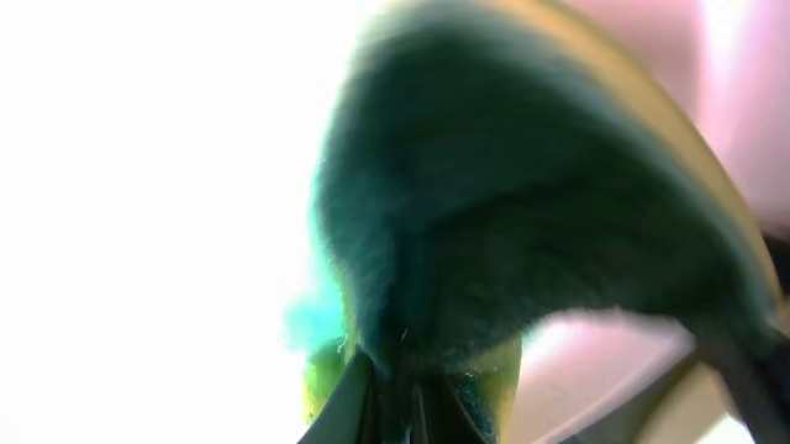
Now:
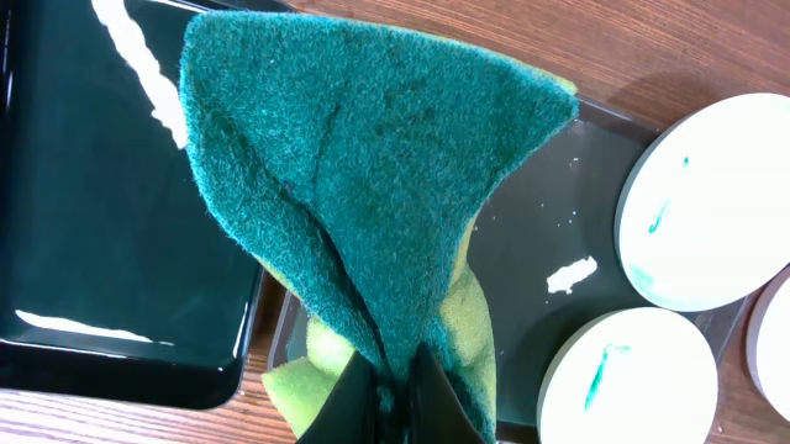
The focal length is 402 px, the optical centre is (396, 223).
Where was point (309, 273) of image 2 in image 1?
moved
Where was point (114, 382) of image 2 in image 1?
out of view
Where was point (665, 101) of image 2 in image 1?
out of view
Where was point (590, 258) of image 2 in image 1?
out of view
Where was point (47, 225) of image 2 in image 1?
out of view
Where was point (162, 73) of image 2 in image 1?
out of view
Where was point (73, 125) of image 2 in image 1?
out of view
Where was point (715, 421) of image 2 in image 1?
out of view
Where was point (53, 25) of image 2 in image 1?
out of view
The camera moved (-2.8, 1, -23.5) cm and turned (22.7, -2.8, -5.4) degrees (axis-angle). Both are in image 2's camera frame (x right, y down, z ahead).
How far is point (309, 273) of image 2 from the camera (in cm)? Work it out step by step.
Same point in image 1: it moved, so can't triangulate
Depth by eye: about 8.5 cm
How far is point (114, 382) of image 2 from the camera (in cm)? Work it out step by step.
Same point in image 1: out of view, so can't triangulate
Depth by eye: about 27.7 cm
